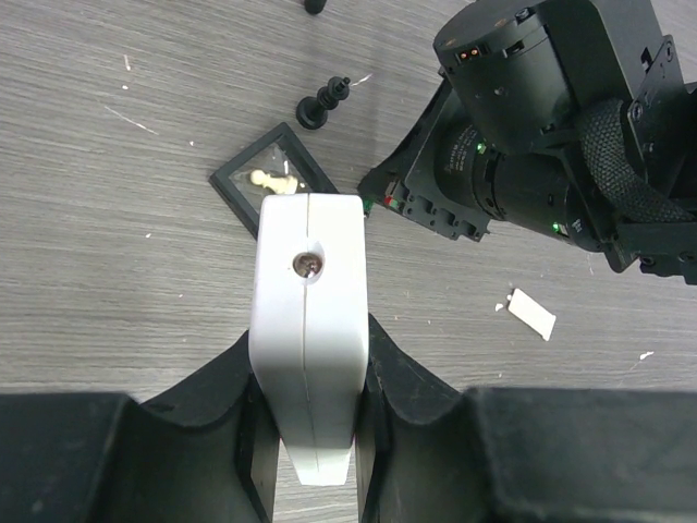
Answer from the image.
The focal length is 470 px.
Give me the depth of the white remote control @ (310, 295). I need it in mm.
84 mm

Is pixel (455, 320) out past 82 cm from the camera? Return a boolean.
False

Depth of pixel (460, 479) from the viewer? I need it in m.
0.045 m

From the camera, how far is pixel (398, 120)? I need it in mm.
416 mm

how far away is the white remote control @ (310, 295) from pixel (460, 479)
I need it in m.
0.045 m

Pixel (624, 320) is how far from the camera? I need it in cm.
54.1 cm

